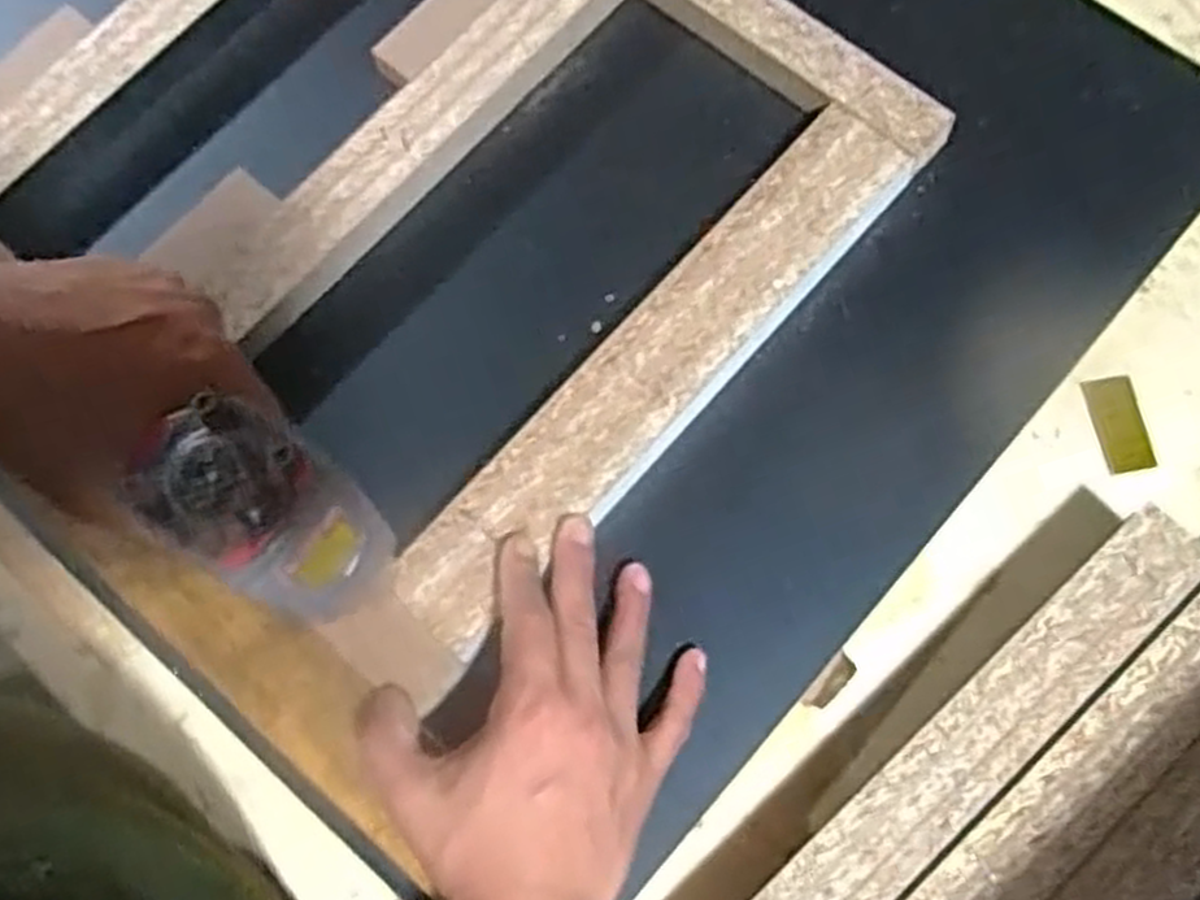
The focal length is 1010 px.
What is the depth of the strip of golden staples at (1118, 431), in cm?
47.4
